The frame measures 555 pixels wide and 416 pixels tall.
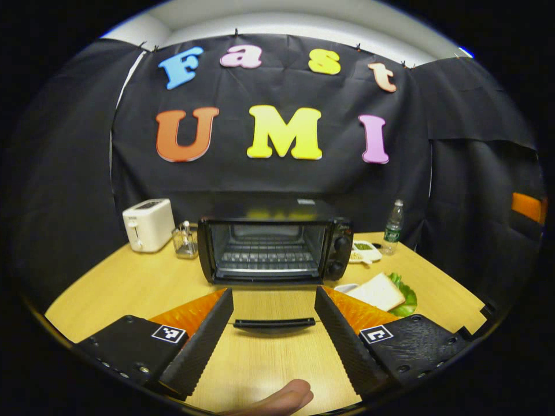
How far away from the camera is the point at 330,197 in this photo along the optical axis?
2.711ft

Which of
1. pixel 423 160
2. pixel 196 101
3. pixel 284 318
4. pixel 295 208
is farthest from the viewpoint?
pixel 423 160

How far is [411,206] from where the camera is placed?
2.854 feet

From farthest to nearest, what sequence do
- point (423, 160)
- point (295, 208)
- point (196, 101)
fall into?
1. point (423, 160)
2. point (196, 101)
3. point (295, 208)

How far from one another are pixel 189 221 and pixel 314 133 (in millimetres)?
734

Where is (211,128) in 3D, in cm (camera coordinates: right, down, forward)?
(-29.7, -40.7, 72.3)

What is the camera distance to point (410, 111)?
2.382 ft

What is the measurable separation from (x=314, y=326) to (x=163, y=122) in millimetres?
1028

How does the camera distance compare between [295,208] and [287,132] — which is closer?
[295,208]

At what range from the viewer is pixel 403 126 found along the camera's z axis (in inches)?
29.67

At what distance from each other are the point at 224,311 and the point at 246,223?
0.254 meters

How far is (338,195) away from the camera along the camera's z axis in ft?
2.711

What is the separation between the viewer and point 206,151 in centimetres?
74.1

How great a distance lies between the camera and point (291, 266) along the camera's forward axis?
446 mm

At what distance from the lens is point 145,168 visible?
699 millimetres

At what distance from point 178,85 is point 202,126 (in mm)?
337

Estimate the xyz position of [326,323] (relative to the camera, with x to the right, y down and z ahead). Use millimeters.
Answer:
(36, 95, 107)

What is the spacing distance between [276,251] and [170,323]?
0.463 m

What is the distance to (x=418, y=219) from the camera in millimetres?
893

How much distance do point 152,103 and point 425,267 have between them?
1412 millimetres

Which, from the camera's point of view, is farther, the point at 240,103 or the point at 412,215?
the point at 412,215

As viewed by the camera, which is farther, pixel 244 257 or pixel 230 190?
pixel 230 190

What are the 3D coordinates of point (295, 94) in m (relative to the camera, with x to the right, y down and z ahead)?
(0.084, -0.623, 0.732)
